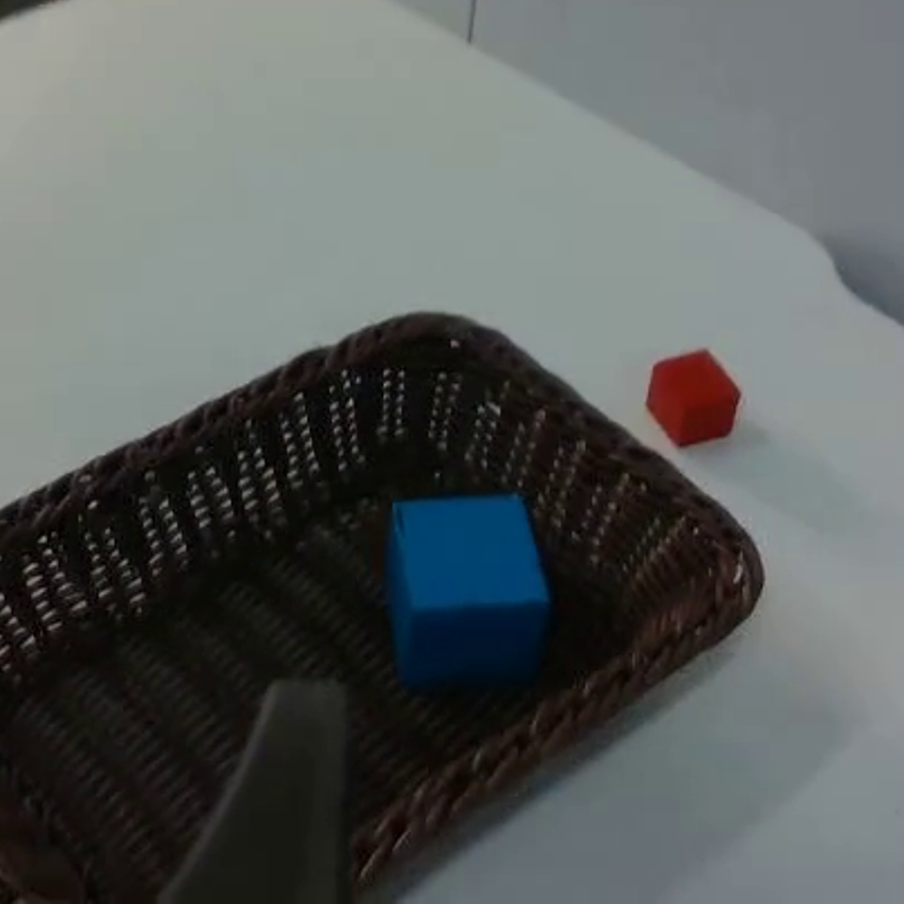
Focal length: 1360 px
In the camera view, does sliding the red block seen at column 692, row 389 toward the small blue cube seen at column 467, row 573 mean moving it left or right? Left.
In top-left-origin pixel coordinates, would checking whether the y of the red block seen at column 692, row 389 is below the y of the small blue cube seen at column 467, row 573 numerically return true? Yes.
To keep a tool well away from the red block seen at column 692, row 389, on which side of the small blue cube seen at column 467, row 573 should it wait, right or left in the image? Left.
If a pan meant to centre the basket seen at column 63, row 669 went the right way but far too far, which edge of the view would the basket seen at column 63, row 669 drift toward, left or right? Right.
